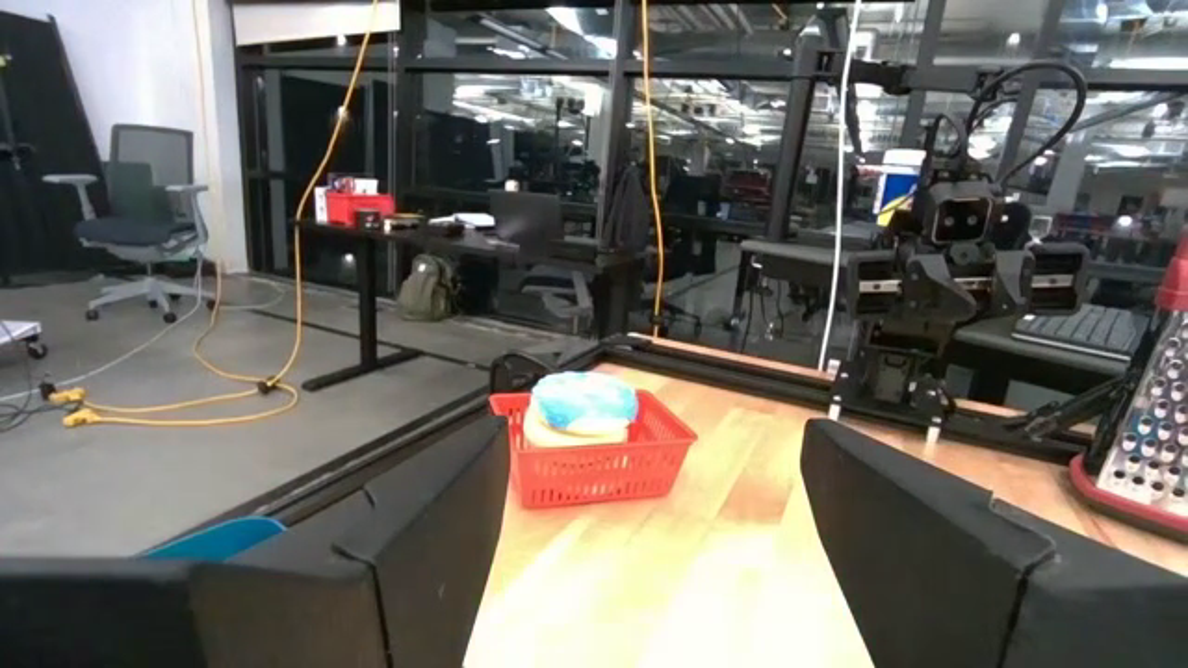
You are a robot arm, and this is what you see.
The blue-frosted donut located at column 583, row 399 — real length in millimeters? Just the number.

81

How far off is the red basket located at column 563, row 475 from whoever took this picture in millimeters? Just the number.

460

